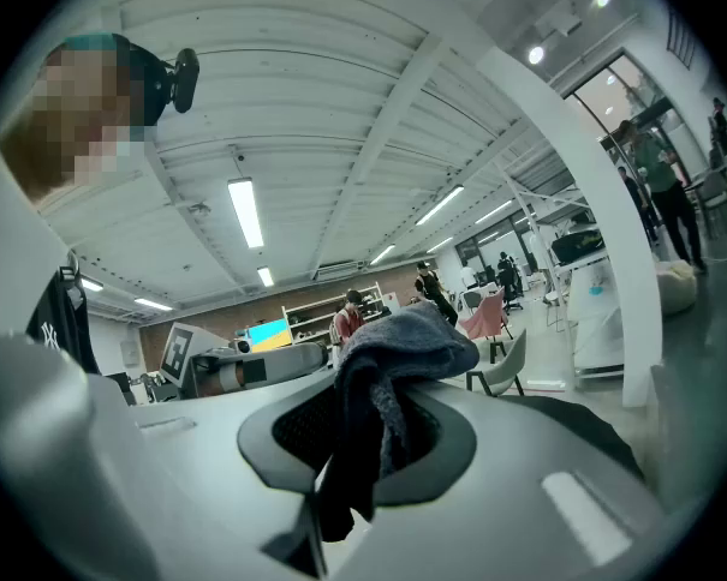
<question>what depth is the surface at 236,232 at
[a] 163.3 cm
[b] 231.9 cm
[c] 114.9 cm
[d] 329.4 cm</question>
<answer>[b]</answer>
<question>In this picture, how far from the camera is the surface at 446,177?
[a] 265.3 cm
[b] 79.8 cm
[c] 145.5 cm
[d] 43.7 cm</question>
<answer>[a]</answer>
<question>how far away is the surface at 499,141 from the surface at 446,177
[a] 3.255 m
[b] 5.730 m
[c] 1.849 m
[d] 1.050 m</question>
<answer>[d]</answer>
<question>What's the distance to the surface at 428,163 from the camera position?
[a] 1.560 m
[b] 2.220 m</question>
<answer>[b]</answer>
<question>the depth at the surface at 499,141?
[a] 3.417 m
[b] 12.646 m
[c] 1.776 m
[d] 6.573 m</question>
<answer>[c]</answer>
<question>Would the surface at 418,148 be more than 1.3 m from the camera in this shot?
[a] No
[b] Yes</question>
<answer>[b]</answer>
